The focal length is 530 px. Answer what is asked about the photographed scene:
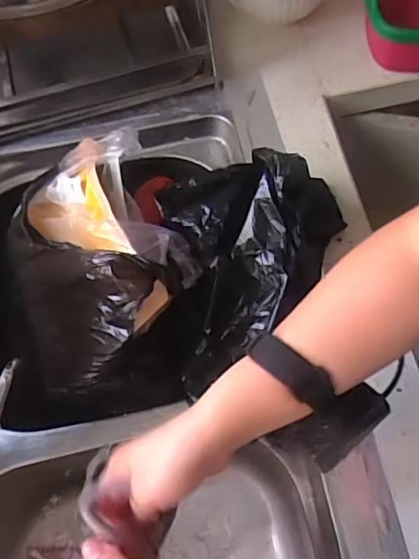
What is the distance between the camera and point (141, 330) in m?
0.451

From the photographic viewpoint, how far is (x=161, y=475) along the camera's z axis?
0.371 metres

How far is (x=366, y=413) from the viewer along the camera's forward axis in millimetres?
383

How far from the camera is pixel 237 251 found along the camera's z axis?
0.483 meters

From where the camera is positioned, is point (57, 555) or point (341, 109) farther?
point (341, 109)

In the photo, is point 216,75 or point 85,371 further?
point 216,75

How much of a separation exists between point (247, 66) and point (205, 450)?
0.476 m

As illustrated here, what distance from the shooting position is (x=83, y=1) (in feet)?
1.901

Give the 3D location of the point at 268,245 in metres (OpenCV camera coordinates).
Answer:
(0.052, -0.030, 0.470)

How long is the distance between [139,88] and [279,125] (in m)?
0.168

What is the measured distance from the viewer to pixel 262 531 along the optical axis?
642 mm

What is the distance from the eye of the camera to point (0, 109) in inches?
23.67

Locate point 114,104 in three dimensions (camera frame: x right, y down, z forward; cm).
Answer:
(-11.1, -20.7, 63.2)

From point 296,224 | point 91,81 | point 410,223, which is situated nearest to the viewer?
point 410,223

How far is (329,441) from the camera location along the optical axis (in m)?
0.378

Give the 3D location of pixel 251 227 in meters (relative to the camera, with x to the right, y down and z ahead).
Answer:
(0.037, -0.046, 0.471)

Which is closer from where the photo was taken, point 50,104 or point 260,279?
point 260,279

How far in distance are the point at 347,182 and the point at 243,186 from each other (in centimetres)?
13.0

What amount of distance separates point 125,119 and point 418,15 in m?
0.396

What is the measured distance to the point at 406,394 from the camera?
48.2 centimetres

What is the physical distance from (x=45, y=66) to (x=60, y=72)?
0.019m

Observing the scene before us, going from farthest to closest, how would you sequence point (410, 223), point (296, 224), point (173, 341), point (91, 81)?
point (91, 81), point (173, 341), point (296, 224), point (410, 223)

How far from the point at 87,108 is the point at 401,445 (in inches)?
19.52
